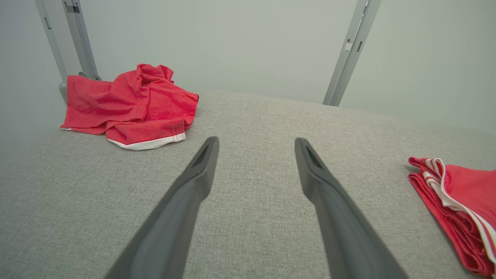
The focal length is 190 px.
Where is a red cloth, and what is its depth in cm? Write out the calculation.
Position in the image: (136, 109)
Edges: (67, 94), (194, 115)
Size in the image = sqrt((194 - 67)**2 + (115 - 94)**2) = 129 px
Physical size ~ 21.0 cm
Depth = focal length * physical size / size in the image = 190 * 21.0 / 129 = 30.9 cm
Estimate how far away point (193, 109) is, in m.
0.335
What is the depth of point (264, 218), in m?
0.200
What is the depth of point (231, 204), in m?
0.209
